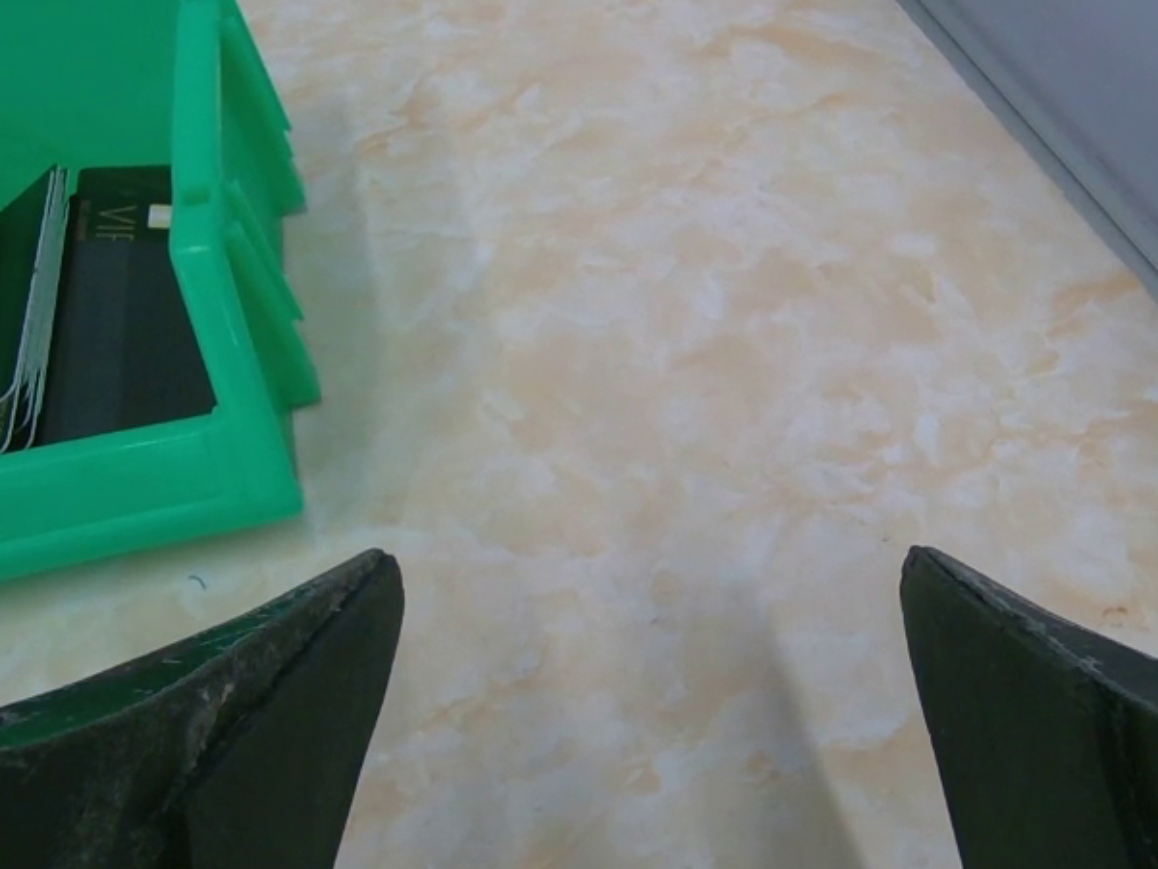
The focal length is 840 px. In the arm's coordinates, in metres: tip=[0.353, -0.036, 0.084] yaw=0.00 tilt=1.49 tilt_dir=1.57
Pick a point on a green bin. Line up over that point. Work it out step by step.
Green bin: at (24, 79)
Spot straight below the gripper: (661, 701)
Offset right in the image: about -0.202 m
Offset up in the image: about 0.177 m
Image right, in the arm's axes = (cos(yaw), sin(yaw)) = (cos(0.00), sin(0.00)) = (1.000, 0.000)
Image up, in the arm's axes = (-sin(yaw), cos(yaw)) = (0.000, 1.000)
Move = offset right * image right + offset up * image up = -0.202 * (1.000, 0.000) + 0.177 * (0.000, 1.000) = (-0.202, 0.177) m
Goal = tip + move = (0.353, -0.036) + (-0.202, 0.177) = (0.151, 0.141) m
Length of the move = sqrt((-0.202)^2 + 0.177^2) = 0.269 m
Lined up already (within 0.02 m)? 0.269 >= 0.02, so no
